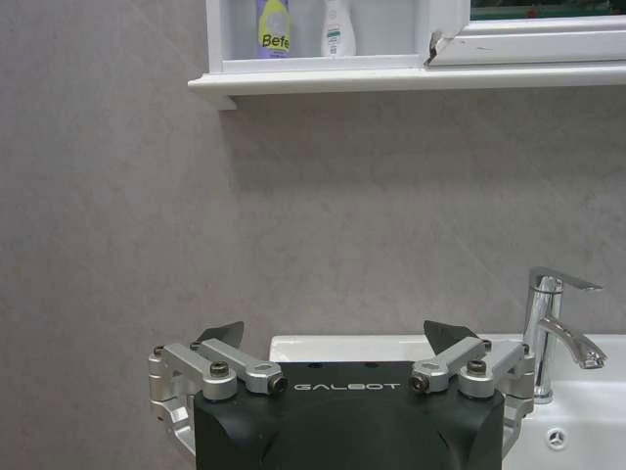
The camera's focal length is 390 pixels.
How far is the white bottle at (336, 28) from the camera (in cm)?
52.9
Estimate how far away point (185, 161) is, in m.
0.602
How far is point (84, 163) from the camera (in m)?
0.609
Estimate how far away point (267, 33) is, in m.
0.495
